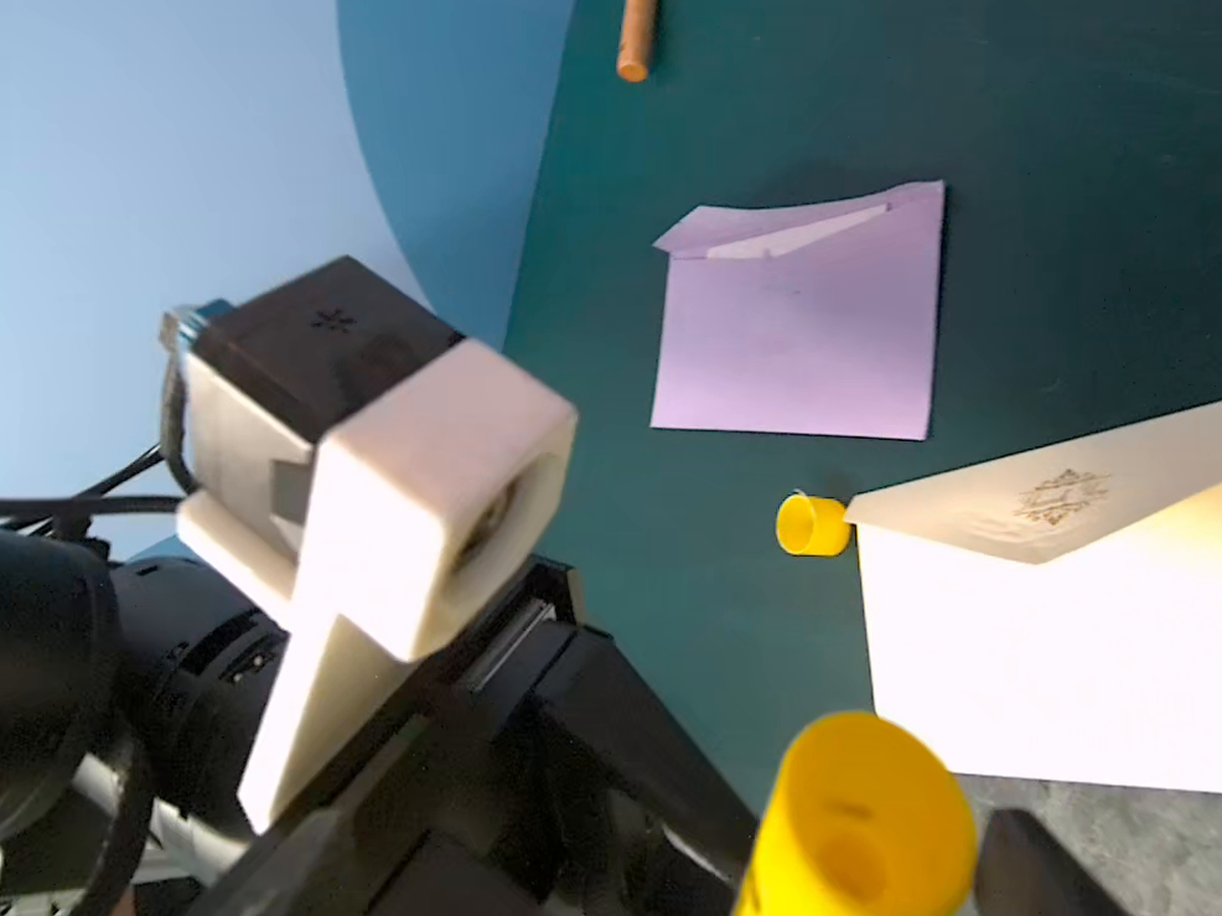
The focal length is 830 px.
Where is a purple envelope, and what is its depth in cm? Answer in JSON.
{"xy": [798, 300], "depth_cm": 44.5}
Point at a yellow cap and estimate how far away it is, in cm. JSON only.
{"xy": [814, 532], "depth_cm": 38.7}
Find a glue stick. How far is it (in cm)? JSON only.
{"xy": [864, 848], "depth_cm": 9.7}
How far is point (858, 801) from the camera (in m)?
0.100
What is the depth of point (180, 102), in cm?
63.3
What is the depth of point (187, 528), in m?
0.118
